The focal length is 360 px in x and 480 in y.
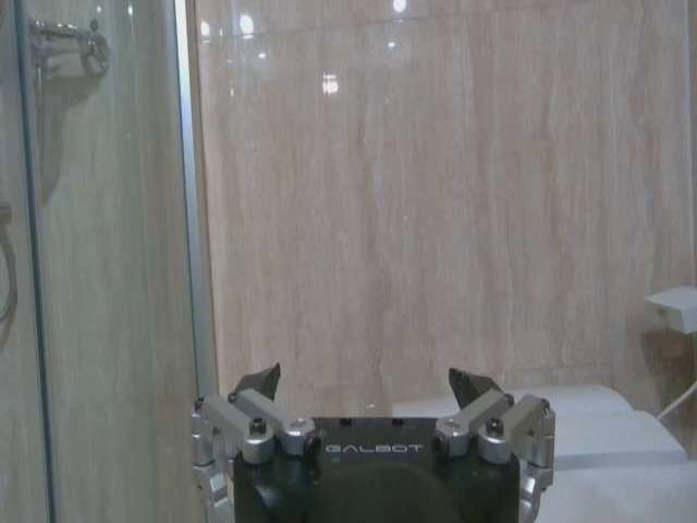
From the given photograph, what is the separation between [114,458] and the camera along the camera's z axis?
69.9 centimetres

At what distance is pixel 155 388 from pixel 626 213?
3.470ft

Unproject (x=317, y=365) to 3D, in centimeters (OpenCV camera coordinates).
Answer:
(-8.0, 16.3, 79.5)

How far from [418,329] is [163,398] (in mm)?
560

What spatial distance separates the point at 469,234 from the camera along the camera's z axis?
77.7 cm

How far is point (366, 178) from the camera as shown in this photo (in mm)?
784

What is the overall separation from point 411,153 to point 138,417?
2.334 feet

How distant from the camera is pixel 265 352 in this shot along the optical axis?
80.0 centimetres

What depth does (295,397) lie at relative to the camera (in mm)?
798

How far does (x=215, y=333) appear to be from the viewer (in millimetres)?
809

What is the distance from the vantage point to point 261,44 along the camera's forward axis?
81.9 centimetres

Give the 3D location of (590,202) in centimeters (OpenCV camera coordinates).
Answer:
(51.9, -10.8, 76.9)

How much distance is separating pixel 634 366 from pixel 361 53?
0.798 meters

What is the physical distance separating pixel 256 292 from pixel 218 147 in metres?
0.266

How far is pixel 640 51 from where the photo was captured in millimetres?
766

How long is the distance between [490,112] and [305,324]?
1.758ft

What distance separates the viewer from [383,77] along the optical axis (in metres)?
0.788

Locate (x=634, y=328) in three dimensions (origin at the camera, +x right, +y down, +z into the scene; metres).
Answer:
(0.619, 0.099, 0.775)
